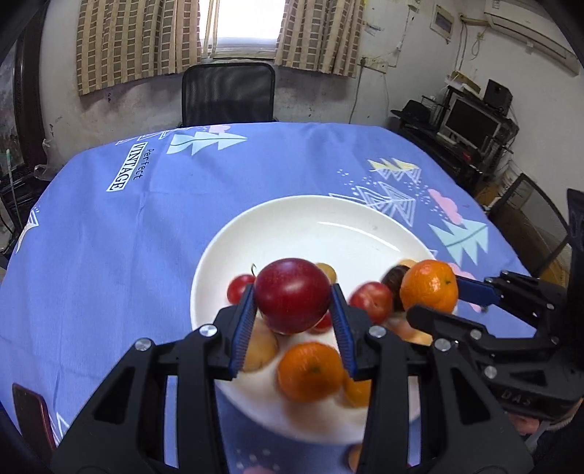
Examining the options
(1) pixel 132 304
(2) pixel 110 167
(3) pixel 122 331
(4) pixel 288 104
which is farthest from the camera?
(4) pixel 288 104

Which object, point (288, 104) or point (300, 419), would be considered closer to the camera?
point (300, 419)

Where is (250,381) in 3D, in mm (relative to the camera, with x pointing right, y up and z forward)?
(-30, -111, 137)

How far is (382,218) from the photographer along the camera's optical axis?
263 millimetres

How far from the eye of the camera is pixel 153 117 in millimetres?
926

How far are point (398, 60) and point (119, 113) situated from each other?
5.755 feet

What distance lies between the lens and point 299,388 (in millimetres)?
117

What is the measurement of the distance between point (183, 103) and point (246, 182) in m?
0.81

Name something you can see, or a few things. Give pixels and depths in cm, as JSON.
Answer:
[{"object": "white plate", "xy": [310, 222], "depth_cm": 26.0}, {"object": "dark red apple", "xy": [292, 294], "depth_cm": 9.7}, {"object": "blue cloth", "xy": [110, 237], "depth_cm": 21.1}]

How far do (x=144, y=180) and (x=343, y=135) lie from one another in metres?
0.43

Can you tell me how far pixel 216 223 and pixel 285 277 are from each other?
184mm

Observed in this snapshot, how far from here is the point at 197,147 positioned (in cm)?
37.2

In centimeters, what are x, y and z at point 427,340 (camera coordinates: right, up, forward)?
(11.7, -9.4, 15.0)

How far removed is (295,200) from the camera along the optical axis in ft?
0.85

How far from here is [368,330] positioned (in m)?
0.08

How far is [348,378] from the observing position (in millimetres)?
129

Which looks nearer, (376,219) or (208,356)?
(208,356)

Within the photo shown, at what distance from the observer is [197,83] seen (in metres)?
0.77
